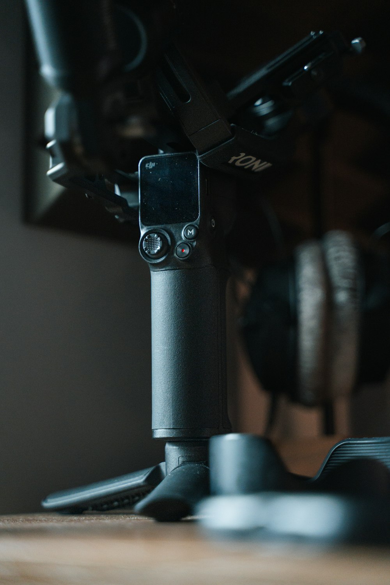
Given 10 inches, is the black tripod foot at (146, 487) nearer the camera than that?
=> no
how far past the tripod leg at (106, 492) is the point at (41, 440), depth-wise
[inches]
=> The point at (41, 440) is farther from the camera than the tripod leg at (106, 492) by 9.6 inches.
Which one is farther, camera-wise: the textured rubber grip at (188, 353) or the point at (73, 137)?
=> Ranking the textured rubber grip at (188, 353) and the point at (73, 137) by depth, the farther comes out as the textured rubber grip at (188, 353).
Range to the gimbal display screen (inches)?
=> In camera coordinates, the gimbal display screen has a depth of 22.2 inches.
Determine the additional camera distance of the point at (0, 238) over the gimbal handle at (186, 295). [inches]
=> The point at (0, 238) is more remote from the camera than the gimbal handle at (186, 295) by 10.6 inches.
